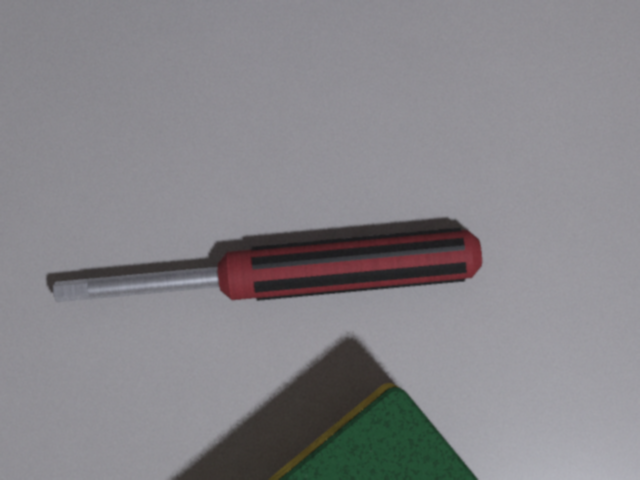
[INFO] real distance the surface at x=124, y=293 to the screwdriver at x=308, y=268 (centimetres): 5.3
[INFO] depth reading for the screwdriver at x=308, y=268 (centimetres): 35.0
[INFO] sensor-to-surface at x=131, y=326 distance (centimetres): 36.3
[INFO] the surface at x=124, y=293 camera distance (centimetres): 35.5
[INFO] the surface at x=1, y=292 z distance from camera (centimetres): 36.4
